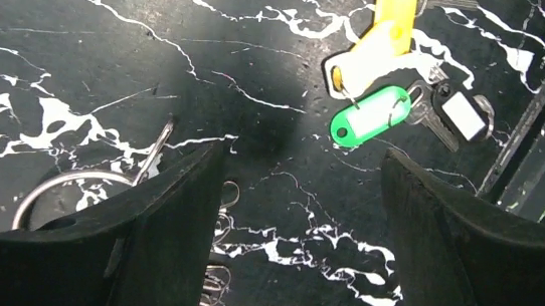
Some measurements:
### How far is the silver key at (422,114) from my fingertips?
10.8 centimetres

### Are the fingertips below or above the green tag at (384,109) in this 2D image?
Below

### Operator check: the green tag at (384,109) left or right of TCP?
Right

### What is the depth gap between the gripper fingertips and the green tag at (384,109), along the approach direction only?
5.7 centimetres

